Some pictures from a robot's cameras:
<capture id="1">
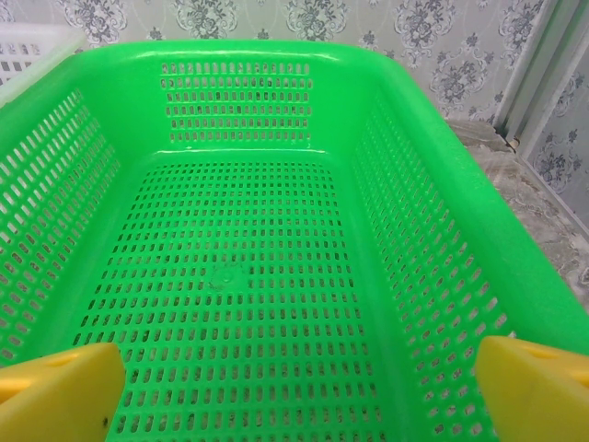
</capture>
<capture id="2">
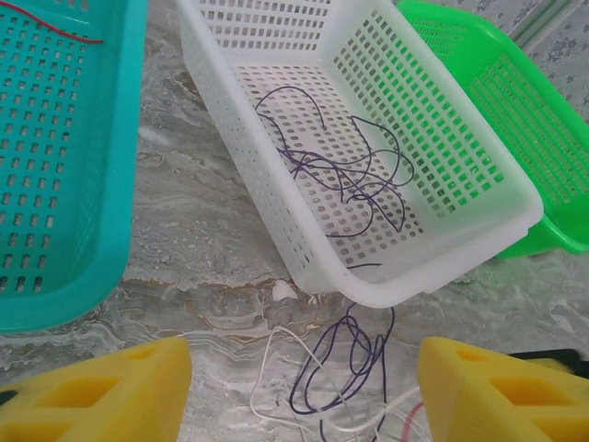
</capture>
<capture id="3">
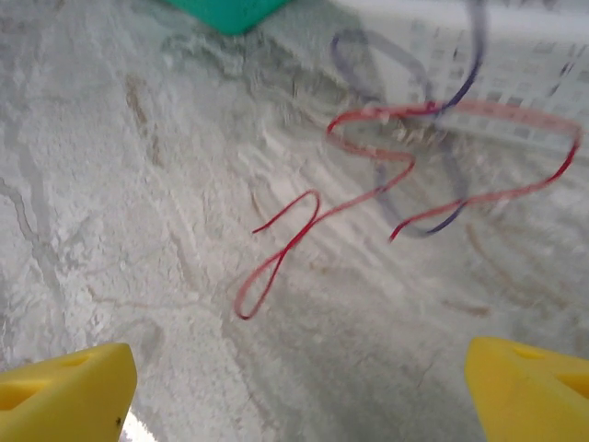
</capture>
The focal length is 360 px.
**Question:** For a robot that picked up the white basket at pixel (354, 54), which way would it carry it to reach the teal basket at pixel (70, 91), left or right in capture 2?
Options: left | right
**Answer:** left

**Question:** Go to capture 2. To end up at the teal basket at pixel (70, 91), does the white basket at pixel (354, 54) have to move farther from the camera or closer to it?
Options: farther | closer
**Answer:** closer

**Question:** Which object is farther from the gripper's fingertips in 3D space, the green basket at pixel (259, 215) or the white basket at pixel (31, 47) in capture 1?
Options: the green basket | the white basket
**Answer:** the white basket

